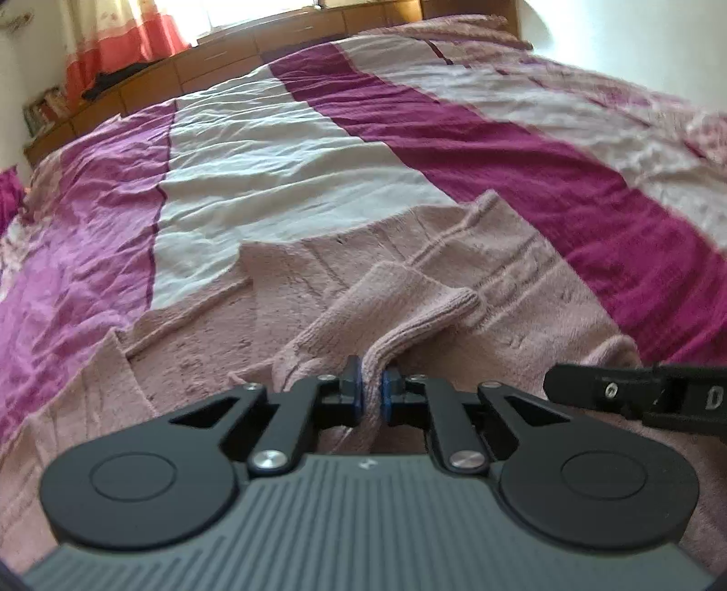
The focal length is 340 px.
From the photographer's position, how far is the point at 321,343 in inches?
6.87

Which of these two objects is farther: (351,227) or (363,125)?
(363,125)

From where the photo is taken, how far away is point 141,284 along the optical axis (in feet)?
0.975

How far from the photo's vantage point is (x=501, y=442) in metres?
0.071

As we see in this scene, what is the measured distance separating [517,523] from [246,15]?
9.917 feet

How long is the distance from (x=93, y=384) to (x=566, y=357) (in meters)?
0.338

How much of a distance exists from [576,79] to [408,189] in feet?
1.869

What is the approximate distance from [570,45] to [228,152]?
6.761ft

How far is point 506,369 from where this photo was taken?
0.162 meters

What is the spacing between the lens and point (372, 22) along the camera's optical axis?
1.897 m

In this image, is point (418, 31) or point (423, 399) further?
point (418, 31)

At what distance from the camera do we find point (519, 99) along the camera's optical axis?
1.493 ft

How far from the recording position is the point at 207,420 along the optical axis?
76 millimetres

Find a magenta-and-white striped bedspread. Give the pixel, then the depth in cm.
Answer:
[282,150], 45.4 cm

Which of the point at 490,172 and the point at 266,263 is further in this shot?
the point at 490,172

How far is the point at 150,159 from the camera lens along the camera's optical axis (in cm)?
55.6

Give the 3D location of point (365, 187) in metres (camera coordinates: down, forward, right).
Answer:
(-0.092, 0.334, -0.003)

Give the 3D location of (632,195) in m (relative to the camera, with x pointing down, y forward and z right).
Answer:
(-0.082, 0.251, 0.262)
